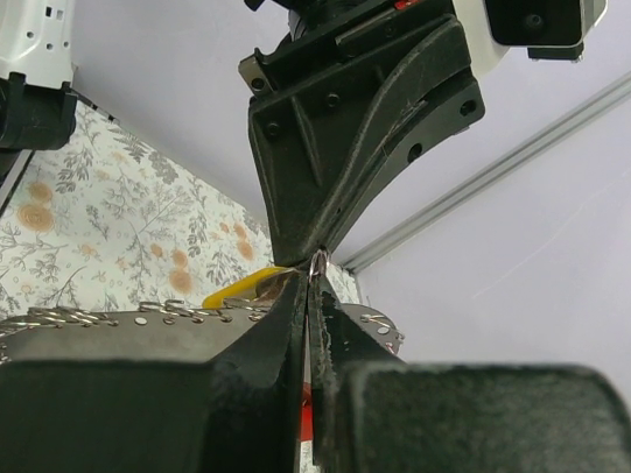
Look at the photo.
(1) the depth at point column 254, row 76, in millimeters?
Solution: 205
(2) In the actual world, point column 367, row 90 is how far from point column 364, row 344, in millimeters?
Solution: 137
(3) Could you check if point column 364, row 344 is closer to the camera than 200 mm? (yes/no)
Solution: Yes
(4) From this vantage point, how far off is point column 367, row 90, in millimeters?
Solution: 197
